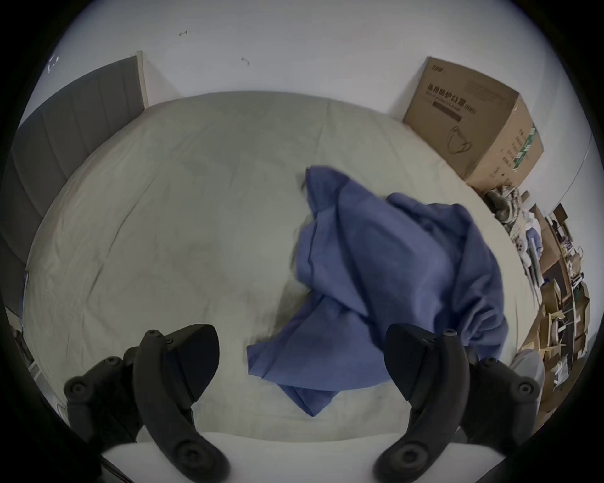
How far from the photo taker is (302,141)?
0.337 m

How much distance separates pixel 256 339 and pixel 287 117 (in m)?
0.523

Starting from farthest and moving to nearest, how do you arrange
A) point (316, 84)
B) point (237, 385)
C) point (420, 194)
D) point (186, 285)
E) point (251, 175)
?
1. point (316, 84)
2. point (420, 194)
3. point (251, 175)
4. point (186, 285)
5. point (237, 385)

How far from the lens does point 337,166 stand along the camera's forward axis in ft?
0.989

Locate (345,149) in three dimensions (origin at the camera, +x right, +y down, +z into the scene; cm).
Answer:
(9.5, -20.2, 35.0)

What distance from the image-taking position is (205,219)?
0.194 meters

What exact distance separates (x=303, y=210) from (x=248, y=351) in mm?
172

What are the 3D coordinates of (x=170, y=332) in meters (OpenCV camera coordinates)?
(-0.121, 0.083, 0.120)

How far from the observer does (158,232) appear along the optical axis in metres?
0.172

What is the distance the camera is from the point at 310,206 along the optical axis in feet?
0.757

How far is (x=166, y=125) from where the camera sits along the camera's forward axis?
1.151 feet

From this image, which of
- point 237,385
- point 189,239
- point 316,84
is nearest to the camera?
point 237,385

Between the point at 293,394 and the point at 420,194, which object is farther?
the point at 420,194

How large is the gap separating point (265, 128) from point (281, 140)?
78 millimetres

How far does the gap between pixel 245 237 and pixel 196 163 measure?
0.620 ft

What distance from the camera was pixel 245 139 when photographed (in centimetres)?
31.5

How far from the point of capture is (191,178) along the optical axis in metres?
0.230

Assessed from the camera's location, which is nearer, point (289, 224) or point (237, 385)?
point (237, 385)

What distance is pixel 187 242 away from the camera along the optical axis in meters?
0.173

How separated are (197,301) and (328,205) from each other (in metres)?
0.179

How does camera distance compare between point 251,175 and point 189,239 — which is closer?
point 189,239

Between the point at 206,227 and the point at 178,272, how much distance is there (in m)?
0.061

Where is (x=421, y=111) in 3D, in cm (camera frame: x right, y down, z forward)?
(64.9, -71.3, 65.0)
